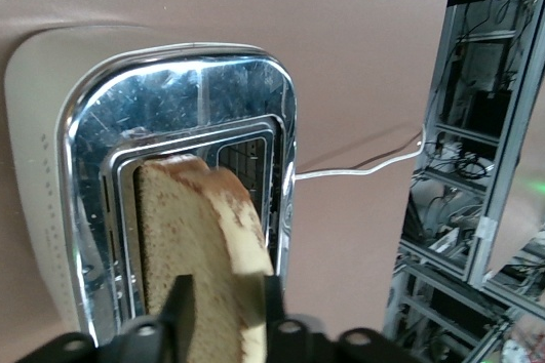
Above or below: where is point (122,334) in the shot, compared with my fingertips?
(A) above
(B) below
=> B
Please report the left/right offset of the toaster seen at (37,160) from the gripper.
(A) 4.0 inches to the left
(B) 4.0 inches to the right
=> A
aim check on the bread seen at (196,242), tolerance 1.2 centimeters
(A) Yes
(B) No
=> B
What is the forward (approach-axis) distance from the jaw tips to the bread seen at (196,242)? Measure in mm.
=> 17 millimeters.
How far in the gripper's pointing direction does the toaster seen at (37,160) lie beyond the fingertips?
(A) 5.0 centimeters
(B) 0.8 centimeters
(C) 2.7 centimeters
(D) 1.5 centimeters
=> A
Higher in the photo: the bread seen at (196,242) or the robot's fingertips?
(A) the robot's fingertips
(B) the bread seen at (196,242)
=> B
